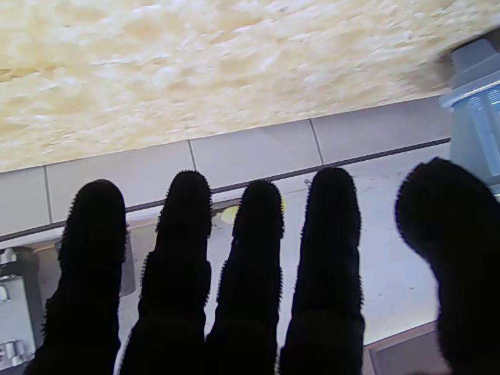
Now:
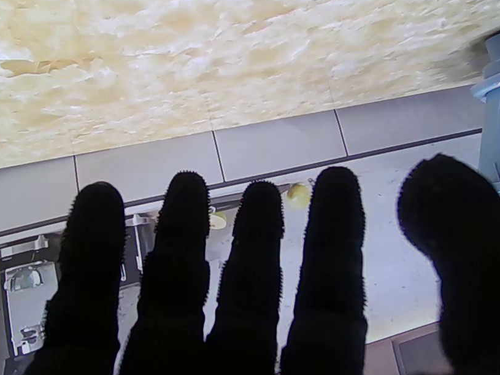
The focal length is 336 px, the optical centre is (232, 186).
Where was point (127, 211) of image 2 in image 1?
hidden
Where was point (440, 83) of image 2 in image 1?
[411, 94]
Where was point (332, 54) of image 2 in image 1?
[304, 65]
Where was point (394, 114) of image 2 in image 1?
[368, 123]
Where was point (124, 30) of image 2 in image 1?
[86, 38]
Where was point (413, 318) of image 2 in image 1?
[389, 326]
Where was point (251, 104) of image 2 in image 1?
[226, 113]
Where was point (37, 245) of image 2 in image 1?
[3, 259]
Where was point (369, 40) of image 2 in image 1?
[338, 51]
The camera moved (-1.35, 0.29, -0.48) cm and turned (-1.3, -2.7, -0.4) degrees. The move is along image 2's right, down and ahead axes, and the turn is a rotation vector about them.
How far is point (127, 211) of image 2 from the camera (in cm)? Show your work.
Match in image 1: hidden, so can't triangulate
Depth by eye ≈ 52.9 cm
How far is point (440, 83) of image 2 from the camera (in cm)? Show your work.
Match in image 1: (411, 94)
Lens distortion: small
With the camera's turn undone = (411, 94) rotated by (1.3, 2.7, 0.4) degrees = (434, 84)
Shift in x = 434 − 440 = -6 px, too small to triangulate
Depth by eye ≈ 60.0 cm
